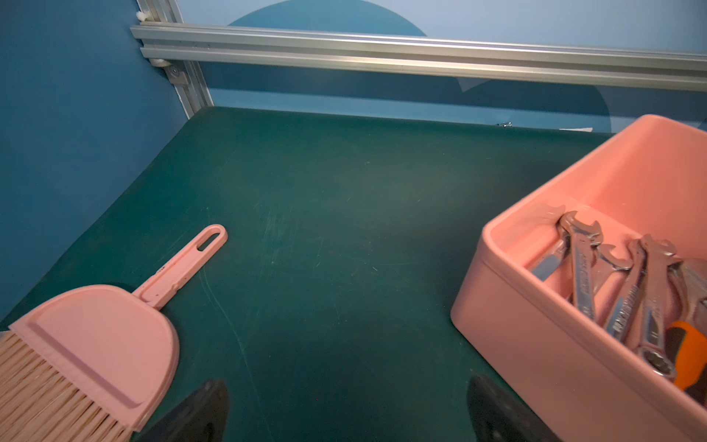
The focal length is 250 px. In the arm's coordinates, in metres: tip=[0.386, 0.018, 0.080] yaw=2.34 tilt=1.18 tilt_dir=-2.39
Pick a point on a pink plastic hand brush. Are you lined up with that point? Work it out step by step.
Pink plastic hand brush: at (96, 344)
Spot straight below the gripper: (348, 398)
Offset right in the picture ≈ -0.163 m
Offset up in the picture ≈ 0.027 m
Picture right, in the arm's axes = (cos(yaw), sin(yaw)) = (cos(2.34), sin(2.34)) = (-0.696, 0.718)
Picture up, in the arm's axes = (-sin(yaw), cos(yaw)) = (-0.718, -0.696)
Move = offset right × picture right + offset up × picture up = -0.163 × (-0.696, 0.718) + 0.027 × (-0.718, -0.696) = (0.094, -0.136) m
New position = tip + move = (0.386, 0.018) + (0.094, -0.136) = (0.480, -0.118) m
Length of the move = √(0.094² + (-0.136)²) = 0.165 m
Lined up (within 0.02 m)? 0.165 ≥ 0.02, so no
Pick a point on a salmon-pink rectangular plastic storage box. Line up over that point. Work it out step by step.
Salmon-pink rectangular plastic storage box: at (536, 344)
Spot straight below the gripper: (348, 398)
Offset right in the picture ≈ 0.090 m
Offset up in the picture ≈ 0.012 m
Picture right, in the arm's axes = (cos(yaw), sin(yaw)) = (cos(2.34), sin(2.34)) = (-0.696, 0.718)
Picture up, in the arm's axes = (-sin(yaw), cos(yaw)) = (-0.718, -0.696)
Move = offset right × picture right + offset up × picture up = 0.090 × (-0.696, 0.718) + 0.012 × (-0.718, -0.696) = (-0.071, 0.056) m
New position = tip + move = (0.386, 0.018) + (-0.071, 0.056) = (0.315, 0.074) m
Length of the move = √((-0.071)² + 0.056²) = 0.090 m
Lined up before the move (within 0.02 m)? 0.090 ≥ 0.02, so no
